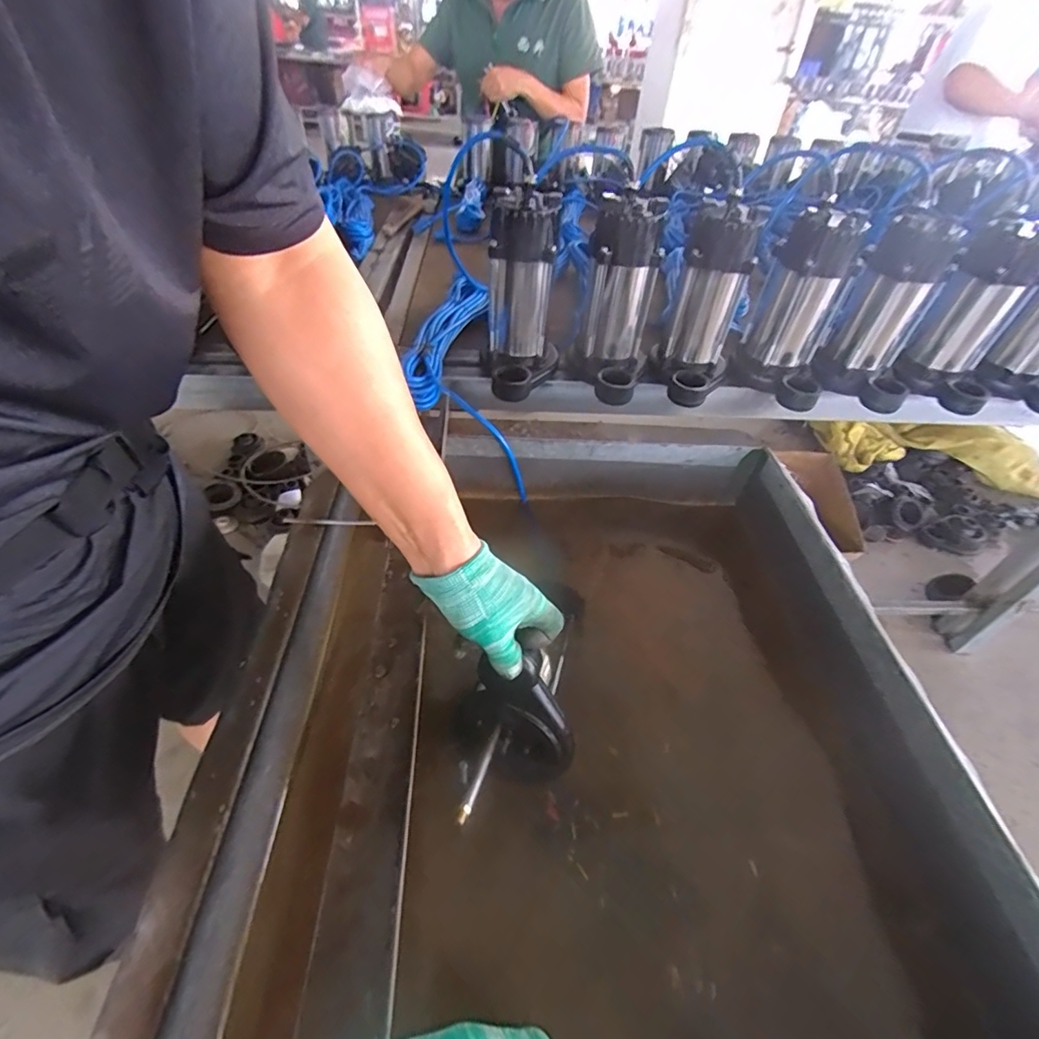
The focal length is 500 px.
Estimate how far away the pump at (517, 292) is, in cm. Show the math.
Opposite edges: (524, 186), (519, 401)
Physical span ≈ 29.3 cm
Span in pixels = √((524 - 519)² + (401 - 186)²) = 215 px
Depth = focal length × physical span / span in pixels = 500 × 29.3 / 215 = 68.1 cm
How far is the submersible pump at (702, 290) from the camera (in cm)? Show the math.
Opposite edges: (735, 199), (676, 405)
Physical span ≈ 30.3 cm
Span in pixels = √((735 - 676)² + (405 - 199)²) = 214 px
Depth = focal length × physical span / span in pixels = 500 × 30.3 / 214 = 70.8 cm
